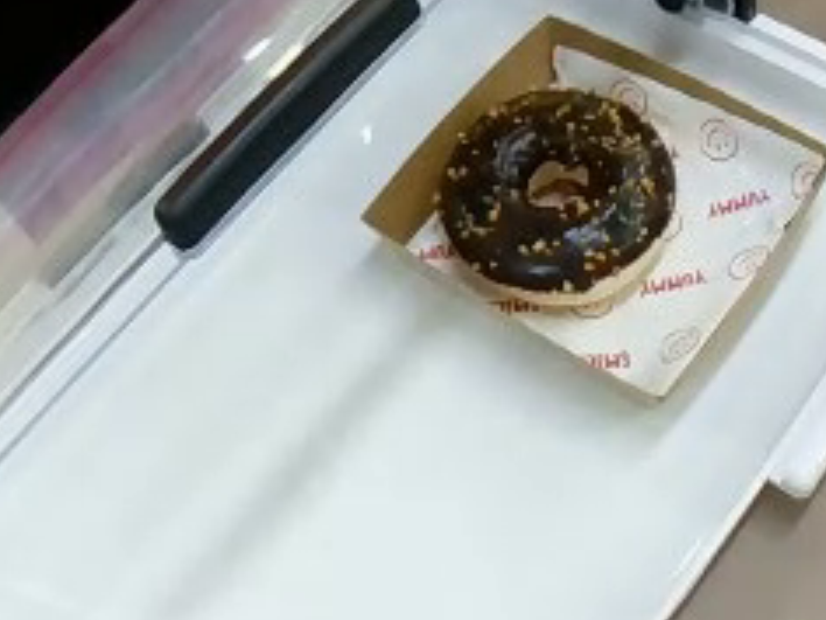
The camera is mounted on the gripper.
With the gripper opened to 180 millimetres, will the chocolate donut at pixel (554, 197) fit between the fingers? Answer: yes
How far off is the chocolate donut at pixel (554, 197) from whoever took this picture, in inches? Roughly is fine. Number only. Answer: 19
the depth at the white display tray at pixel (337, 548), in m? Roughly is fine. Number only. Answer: 0.46
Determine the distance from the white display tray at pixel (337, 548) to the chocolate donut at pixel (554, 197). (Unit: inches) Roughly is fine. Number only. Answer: 6
